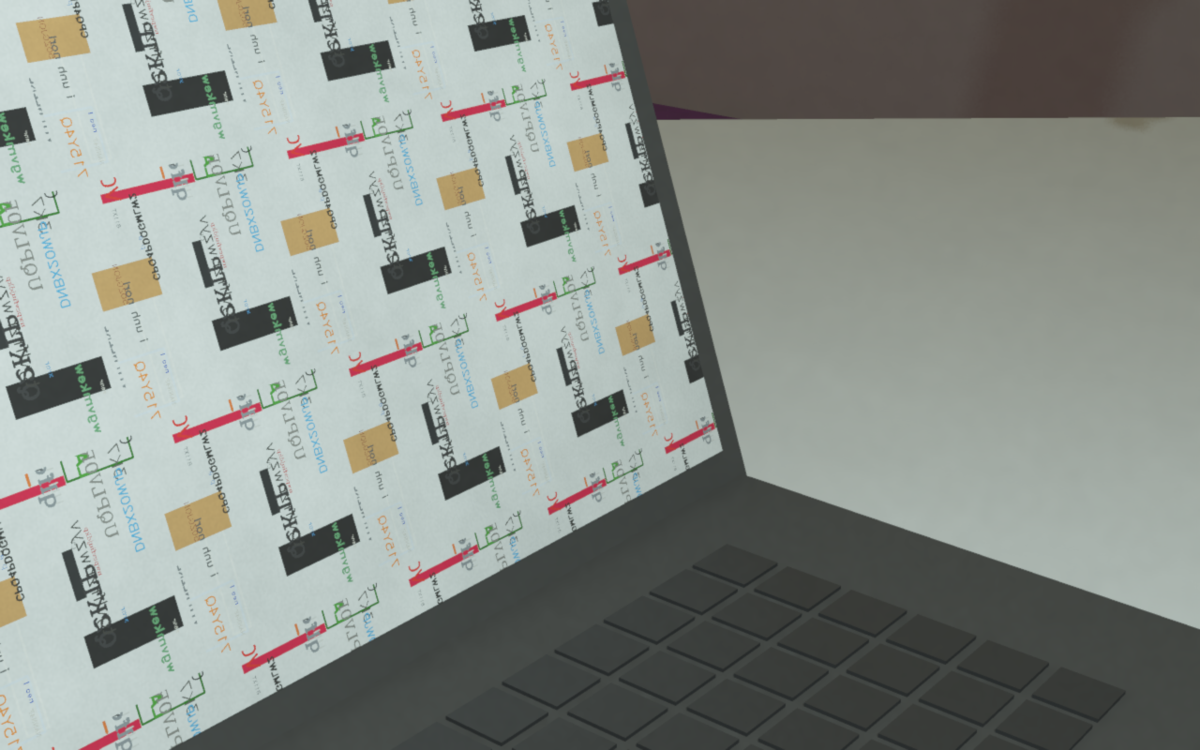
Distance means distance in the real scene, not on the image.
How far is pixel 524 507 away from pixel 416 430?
40 mm

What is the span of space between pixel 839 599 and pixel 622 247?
113mm

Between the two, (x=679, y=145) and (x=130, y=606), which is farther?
(x=679, y=145)

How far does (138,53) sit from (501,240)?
11.1 cm

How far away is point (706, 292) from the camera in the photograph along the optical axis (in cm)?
70.6

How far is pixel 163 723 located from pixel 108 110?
12.6 centimetres

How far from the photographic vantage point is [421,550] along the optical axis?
418mm

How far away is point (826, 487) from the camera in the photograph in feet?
1.770

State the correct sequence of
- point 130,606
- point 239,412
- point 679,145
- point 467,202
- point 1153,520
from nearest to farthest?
point 130,606 → point 239,412 → point 467,202 → point 1153,520 → point 679,145

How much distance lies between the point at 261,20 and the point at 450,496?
0.392 ft

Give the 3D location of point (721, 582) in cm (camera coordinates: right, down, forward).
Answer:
(3.1, 5.3, 45.2)

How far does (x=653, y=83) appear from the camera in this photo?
12.642 feet

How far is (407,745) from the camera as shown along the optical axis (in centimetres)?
37.9

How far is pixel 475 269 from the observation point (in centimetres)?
44.2

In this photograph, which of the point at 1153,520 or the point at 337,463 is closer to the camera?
the point at 337,463

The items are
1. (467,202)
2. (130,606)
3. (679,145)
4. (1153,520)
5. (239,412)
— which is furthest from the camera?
(679,145)

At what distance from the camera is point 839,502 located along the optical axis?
529 millimetres

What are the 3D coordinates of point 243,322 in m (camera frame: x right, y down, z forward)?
(-0.077, -0.011, 0.386)

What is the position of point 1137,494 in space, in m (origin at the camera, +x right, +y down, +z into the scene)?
(0.164, 0.037, 0.543)

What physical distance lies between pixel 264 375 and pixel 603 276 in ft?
0.392

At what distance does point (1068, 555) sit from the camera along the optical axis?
1.651 feet

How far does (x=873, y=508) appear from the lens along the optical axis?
527 millimetres
